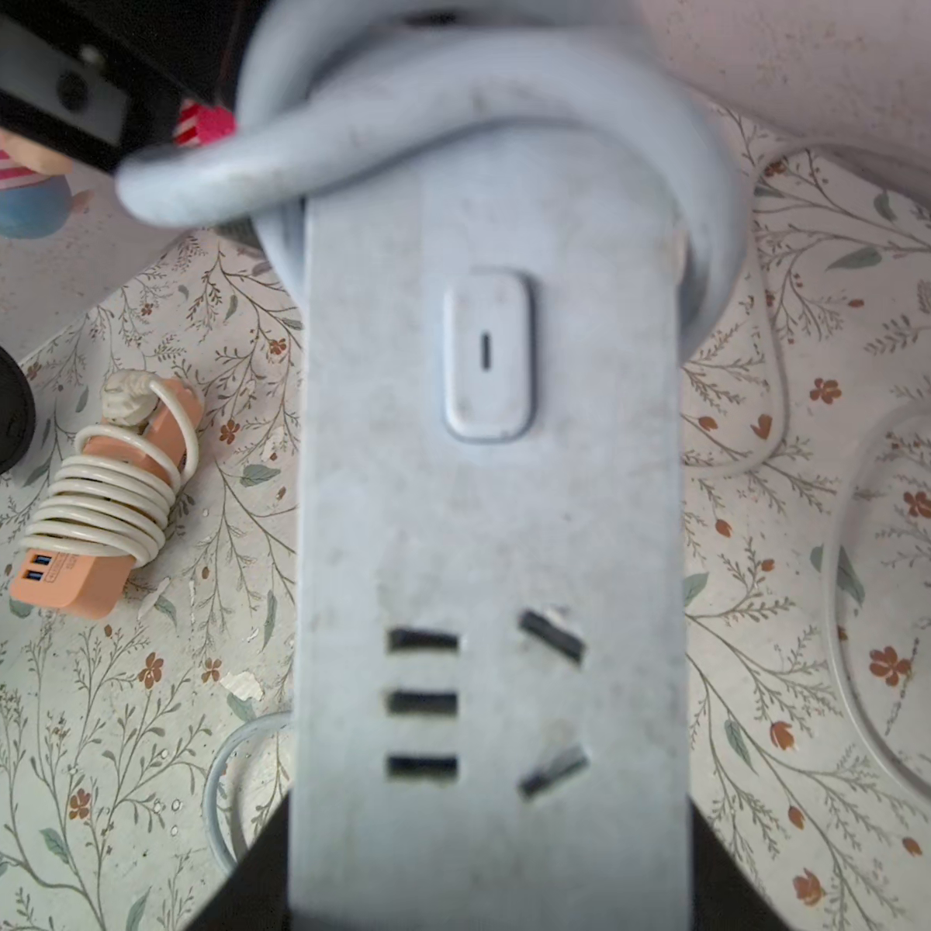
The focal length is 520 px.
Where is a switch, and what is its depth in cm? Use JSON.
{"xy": [489, 302], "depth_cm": 6.1}
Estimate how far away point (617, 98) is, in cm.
6.1
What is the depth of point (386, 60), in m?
0.063
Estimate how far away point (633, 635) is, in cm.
5.7
